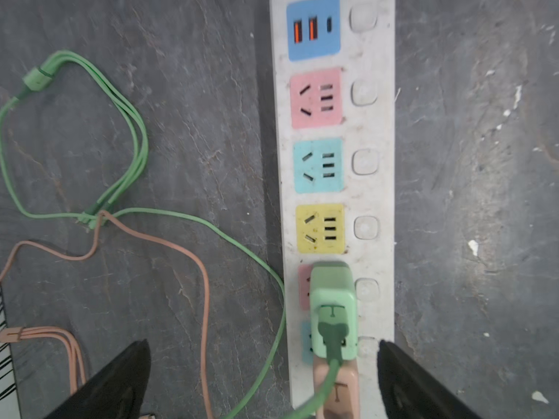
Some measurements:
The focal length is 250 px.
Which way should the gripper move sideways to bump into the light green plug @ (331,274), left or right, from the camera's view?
right
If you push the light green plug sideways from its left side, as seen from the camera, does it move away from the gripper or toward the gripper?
away from the gripper
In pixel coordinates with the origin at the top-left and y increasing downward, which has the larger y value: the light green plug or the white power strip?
the light green plug
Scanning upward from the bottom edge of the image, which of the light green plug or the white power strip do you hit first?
the light green plug
